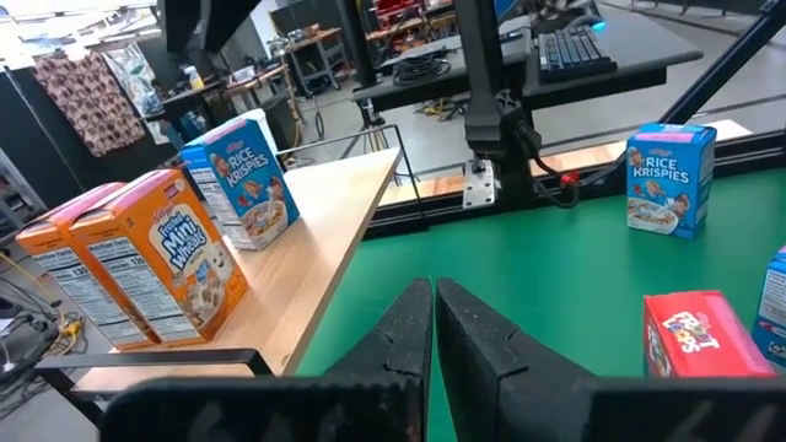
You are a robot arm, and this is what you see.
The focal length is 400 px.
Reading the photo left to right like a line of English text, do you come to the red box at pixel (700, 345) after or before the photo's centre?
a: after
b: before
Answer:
a
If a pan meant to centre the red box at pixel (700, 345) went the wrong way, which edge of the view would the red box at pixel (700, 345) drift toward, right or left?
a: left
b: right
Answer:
b
